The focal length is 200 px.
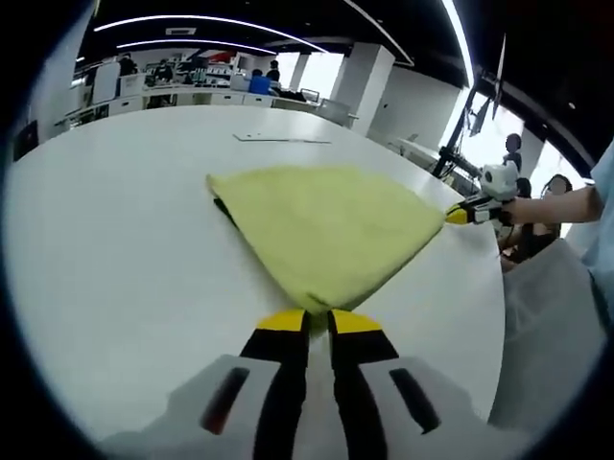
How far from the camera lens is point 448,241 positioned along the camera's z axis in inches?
11.40

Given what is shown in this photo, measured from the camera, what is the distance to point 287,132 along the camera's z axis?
53.4 centimetres

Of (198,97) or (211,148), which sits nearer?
(211,148)

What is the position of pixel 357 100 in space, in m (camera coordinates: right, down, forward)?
(0.882, -2.693, 3.688)

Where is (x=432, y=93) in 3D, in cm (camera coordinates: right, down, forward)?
(278.7, -317.8, 349.7)

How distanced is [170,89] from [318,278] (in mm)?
2860

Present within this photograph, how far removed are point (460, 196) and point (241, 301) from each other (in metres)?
0.843

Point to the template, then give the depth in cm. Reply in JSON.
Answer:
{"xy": [225, 208], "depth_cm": 19.3}

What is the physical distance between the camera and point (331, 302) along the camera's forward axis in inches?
5.45

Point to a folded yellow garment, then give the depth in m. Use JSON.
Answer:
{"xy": [325, 225], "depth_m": 0.214}

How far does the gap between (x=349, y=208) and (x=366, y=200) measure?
4.8 centimetres

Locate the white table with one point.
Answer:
(114, 259)

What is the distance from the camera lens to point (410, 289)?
0.576ft

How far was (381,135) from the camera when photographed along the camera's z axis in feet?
15.466

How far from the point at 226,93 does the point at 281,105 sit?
0.856 meters

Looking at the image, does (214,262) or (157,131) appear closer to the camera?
(214,262)

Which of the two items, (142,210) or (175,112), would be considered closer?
(142,210)

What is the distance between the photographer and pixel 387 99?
429.0 cm

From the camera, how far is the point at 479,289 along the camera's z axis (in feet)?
0.678

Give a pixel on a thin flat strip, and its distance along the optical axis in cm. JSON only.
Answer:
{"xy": [284, 139], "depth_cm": 46.1}

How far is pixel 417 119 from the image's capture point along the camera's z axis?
13.049 feet
